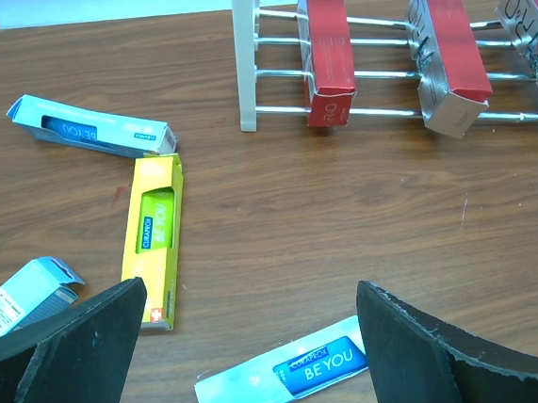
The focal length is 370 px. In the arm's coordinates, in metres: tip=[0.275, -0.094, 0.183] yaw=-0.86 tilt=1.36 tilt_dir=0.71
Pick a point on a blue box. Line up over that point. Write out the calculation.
Blue box: pixel (298, 369)
Spot straight below the gripper: (259, 355)
Error right in the image ~ 0.028 m
Error up in the image ~ -0.009 m
Image right, in the arm's axes = (cos(yaw), sin(yaw)) = (cos(-0.86), sin(-0.86)) = (0.652, -0.758)
Image up, in the arm's axes = (-sin(yaw), cos(yaw)) = (0.758, 0.652)
Move = error right * image right + error up * image up = 0.028 * (0.652, -0.758) + (-0.009) * (0.758, 0.652) = (0.011, -0.027) m
New position = tip + move = (0.275, -0.094) + (0.011, -0.027) = (0.286, -0.121) m
Distance to move = sqrt(0.011**2 + (-0.027)**2) = 0.029 m
Lined up before moving (within 0.02 m)? 0.029 >= 0.02, so no
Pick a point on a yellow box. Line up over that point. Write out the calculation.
Yellow box: pixel (149, 253)
Spot straight below the gripper: (259, 355)
Error right in the image ~ -0.091 m
Error up in the image ~ 0.081 m
Image right, in the arm's axes = (cos(yaw), sin(yaw)) = (cos(-0.86), sin(-0.86)) = (0.652, -0.758)
Image up, in the arm's axes = (-sin(yaw), cos(yaw)) = (0.758, 0.652)
Move = error right * image right + error up * image up = -0.091 * (0.652, -0.758) + 0.081 * (0.758, 0.652) = (0.002, 0.122) m
New position = tip + move = (0.275, -0.094) + (0.002, 0.122) = (0.277, 0.028) m
Distance to move = sqrt(0.002**2 + 0.122**2) = 0.122 m
Lined up before moving (within 0.02 m)? 0.122 >= 0.02, so no
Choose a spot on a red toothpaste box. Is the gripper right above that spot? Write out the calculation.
Red toothpaste box: pixel (327, 60)
Spot straight below the gripper: (259, 355)
Error right in the image ~ 0.066 m
Error up in the image ~ 0.262 m
Image right, in the arm's axes = (cos(yaw), sin(yaw)) = (cos(-0.86), sin(-0.86)) = (0.652, -0.758)
Image up, in the arm's axes = (-sin(yaw), cos(yaw)) = (0.758, 0.652)
Move = error right * image right + error up * image up = 0.066 * (0.652, -0.758) + 0.262 * (0.758, 0.652) = (0.242, 0.121) m
New position = tip + move = (0.275, -0.094) + (0.242, 0.121) = (0.517, 0.027) m
Distance to move = sqrt(0.242**2 + 0.121**2) = 0.271 m
Lined up (within 0.02 m)? 0.271 >= 0.02, so no
